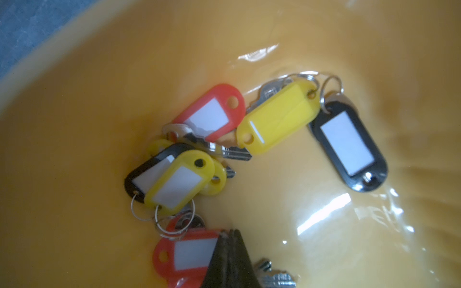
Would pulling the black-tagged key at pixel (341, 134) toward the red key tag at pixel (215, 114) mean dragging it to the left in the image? yes
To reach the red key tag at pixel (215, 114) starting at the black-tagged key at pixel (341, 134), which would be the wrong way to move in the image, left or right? right
